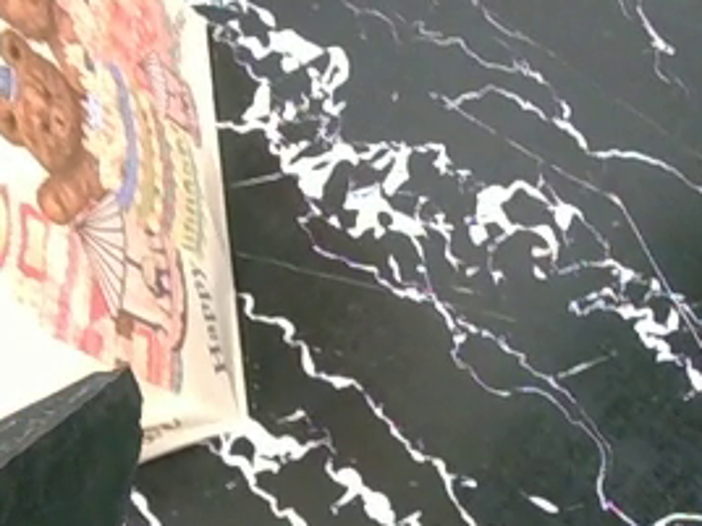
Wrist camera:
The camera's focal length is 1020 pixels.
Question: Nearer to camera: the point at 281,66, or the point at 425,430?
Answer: The point at 425,430

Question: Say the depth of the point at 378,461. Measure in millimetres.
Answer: Roughly 375 mm

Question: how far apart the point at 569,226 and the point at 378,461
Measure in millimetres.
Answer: Roughly 113 mm

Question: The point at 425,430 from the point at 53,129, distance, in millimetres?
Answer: Roughly 165 mm

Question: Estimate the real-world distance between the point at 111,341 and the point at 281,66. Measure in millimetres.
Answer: Roughly 182 mm

